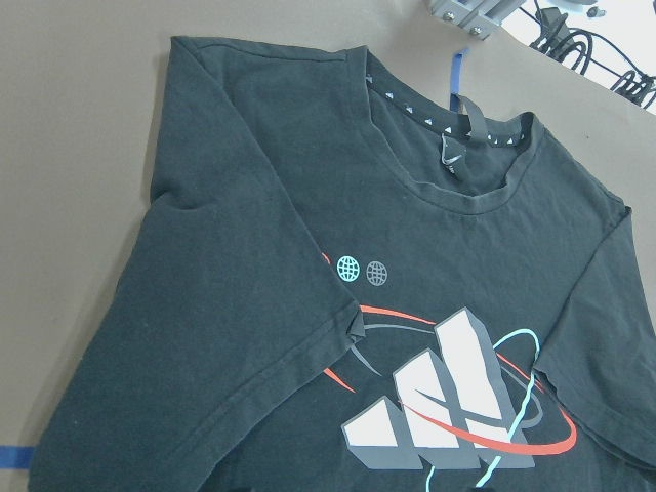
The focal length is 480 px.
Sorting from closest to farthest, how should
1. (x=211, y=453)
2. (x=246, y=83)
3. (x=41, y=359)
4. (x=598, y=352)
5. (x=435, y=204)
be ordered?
1. (x=41, y=359)
2. (x=211, y=453)
3. (x=246, y=83)
4. (x=435, y=204)
5. (x=598, y=352)

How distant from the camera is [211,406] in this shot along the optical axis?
0.870 ft

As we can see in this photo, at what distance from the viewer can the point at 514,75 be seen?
469 mm

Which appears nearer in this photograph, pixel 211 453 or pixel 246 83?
pixel 211 453

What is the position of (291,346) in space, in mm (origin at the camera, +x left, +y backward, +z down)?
(23, -298, 61)

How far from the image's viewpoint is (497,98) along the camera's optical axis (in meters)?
0.449

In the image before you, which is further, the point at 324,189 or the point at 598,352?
the point at 598,352

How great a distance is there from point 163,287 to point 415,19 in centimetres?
31.9

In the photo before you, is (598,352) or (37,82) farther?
(598,352)

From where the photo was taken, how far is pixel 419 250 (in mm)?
362

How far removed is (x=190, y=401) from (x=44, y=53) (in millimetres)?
213

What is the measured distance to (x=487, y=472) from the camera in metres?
0.344

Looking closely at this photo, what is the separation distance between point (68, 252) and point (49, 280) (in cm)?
1.7

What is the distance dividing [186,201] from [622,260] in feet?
1.375

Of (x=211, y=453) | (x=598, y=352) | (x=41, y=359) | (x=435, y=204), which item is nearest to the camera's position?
(x=41, y=359)

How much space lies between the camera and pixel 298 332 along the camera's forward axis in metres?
0.301

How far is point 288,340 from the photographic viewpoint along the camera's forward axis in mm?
298

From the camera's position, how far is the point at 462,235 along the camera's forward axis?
38.5 cm

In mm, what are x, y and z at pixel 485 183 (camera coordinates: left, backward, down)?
(-135, -412, -56)

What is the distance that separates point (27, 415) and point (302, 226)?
185 mm

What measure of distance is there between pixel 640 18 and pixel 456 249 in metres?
0.801

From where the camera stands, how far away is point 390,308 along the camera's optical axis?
0.339m

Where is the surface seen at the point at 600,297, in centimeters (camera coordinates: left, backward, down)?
(-25.0, -43.8, 4.5)
